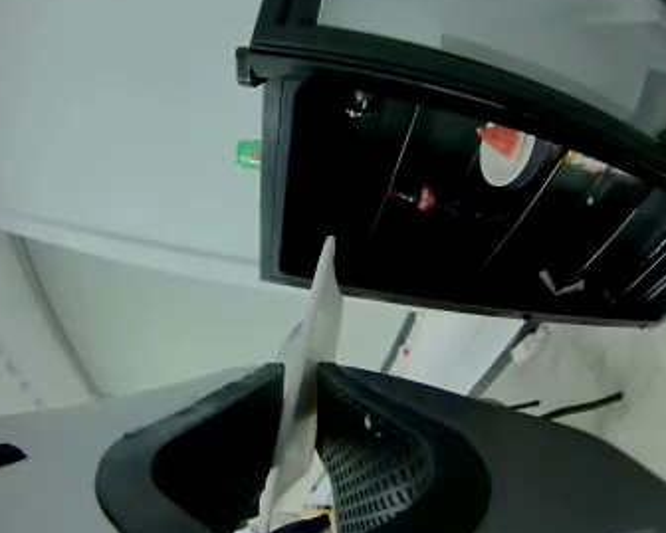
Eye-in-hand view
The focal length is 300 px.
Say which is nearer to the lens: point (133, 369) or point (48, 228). point (48, 228)
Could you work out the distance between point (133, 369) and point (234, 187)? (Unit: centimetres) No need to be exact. 165cm
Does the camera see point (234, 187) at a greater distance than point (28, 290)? no
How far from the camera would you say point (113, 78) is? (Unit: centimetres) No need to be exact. 56cm
